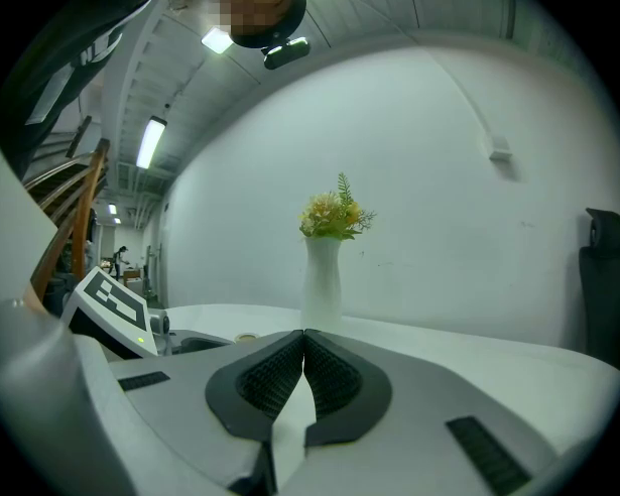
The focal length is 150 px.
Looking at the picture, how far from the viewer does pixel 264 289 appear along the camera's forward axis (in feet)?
2.29

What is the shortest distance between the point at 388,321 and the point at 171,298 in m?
2.28

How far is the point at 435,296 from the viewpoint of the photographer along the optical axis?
14.53 inches

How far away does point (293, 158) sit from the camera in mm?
682

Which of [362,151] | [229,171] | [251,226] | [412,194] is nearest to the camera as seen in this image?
[412,194]

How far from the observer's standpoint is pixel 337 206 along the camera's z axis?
273 mm

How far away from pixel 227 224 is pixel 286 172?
20.13 inches

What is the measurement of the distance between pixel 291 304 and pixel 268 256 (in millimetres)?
248

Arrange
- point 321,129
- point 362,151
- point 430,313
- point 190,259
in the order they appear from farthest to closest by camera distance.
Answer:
point 190,259 > point 321,129 > point 362,151 > point 430,313

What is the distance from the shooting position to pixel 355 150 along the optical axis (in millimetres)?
536

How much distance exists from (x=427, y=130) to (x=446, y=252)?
0.45 metres

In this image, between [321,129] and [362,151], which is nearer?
[362,151]

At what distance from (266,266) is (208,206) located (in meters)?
0.84

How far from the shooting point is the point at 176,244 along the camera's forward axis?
4.690 feet

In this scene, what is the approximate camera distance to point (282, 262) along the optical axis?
0.66m

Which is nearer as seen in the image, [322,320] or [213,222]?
[322,320]

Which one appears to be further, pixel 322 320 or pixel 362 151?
pixel 362 151

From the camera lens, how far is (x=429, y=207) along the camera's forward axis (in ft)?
1.32

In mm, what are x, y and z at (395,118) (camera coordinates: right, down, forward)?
(349, -524, 459)

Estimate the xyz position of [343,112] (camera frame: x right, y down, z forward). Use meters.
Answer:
(0.160, -0.641, 0.572)

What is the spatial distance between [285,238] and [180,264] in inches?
56.27

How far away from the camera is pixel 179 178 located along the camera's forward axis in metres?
1.71

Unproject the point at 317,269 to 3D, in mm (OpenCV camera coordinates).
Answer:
(13, 41, 282)
